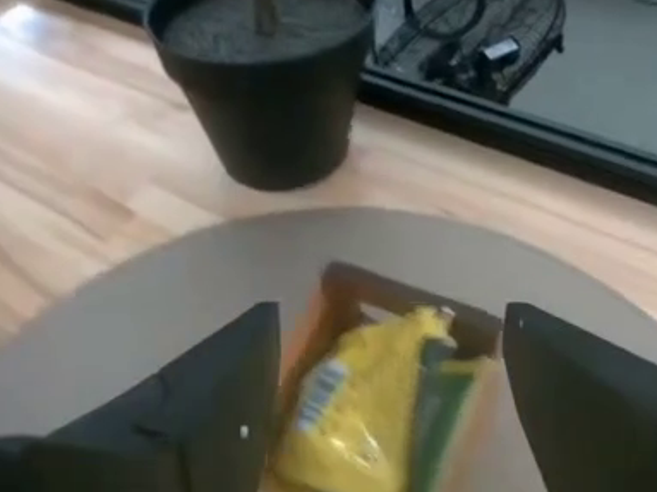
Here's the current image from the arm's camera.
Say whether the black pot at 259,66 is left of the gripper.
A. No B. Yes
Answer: B
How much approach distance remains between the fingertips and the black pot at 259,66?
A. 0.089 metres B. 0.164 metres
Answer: B
